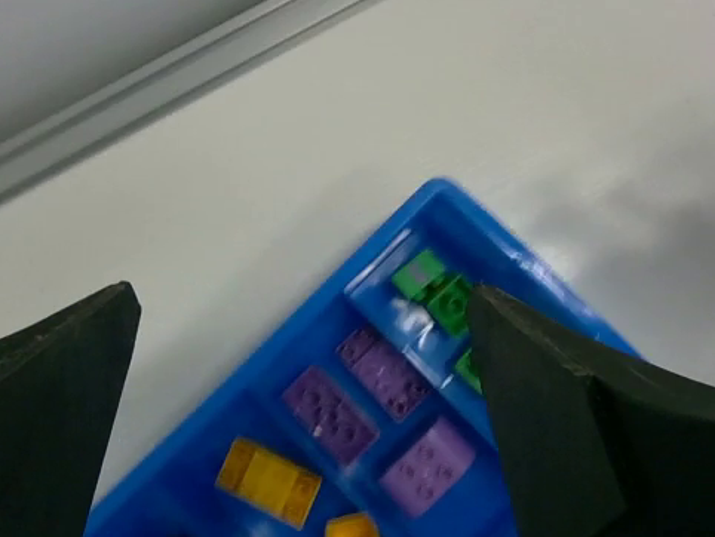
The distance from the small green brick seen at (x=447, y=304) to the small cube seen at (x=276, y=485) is 16 centimeters.
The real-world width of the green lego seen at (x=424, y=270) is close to 3 centimeters.
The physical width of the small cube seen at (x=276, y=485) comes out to 3 centimeters.
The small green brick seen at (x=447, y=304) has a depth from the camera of 39 centimeters.
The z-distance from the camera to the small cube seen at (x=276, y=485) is 38 centimeters.
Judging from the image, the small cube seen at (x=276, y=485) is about 6 centimeters long.
